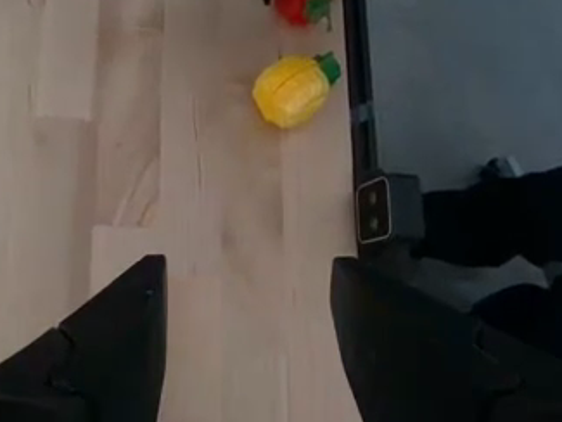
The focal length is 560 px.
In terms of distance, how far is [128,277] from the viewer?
0.091 meters

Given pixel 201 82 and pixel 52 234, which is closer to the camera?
pixel 52 234

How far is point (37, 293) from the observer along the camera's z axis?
363 mm

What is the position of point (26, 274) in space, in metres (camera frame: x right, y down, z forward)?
(-0.174, 0.043, 0.363)

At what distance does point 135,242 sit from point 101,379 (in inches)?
13.35

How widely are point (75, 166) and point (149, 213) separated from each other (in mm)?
64

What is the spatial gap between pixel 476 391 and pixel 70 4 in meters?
0.431

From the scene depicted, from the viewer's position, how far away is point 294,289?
1.359 ft

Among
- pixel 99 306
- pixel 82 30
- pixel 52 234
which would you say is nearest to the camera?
pixel 99 306

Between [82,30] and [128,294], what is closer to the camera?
[128,294]

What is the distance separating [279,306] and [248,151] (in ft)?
0.386

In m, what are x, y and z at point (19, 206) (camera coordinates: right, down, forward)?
(-0.183, -0.003, 0.370)

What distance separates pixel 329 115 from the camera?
1.481ft

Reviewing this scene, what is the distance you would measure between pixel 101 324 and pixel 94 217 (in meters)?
0.329

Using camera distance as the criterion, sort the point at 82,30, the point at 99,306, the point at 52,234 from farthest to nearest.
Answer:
1. the point at 82,30
2. the point at 52,234
3. the point at 99,306

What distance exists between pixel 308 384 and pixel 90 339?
354mm

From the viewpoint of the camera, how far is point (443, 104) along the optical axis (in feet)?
4.753

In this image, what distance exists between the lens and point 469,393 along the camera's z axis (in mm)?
66

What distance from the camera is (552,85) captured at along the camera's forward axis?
5.109 ft

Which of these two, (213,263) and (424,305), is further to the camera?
(213,263)

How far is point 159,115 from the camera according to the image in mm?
412

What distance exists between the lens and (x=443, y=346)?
7.3cm

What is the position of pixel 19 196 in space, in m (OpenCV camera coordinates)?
(-0.184, -0.010, 0.372)
